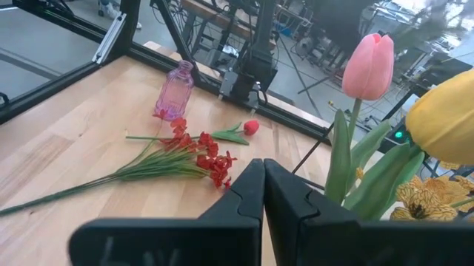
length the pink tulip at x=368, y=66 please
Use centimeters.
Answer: 4.8 centimetres
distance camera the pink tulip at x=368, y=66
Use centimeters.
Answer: 15.9 centimetres
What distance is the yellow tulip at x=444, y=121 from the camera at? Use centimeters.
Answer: 9.5 centimetres
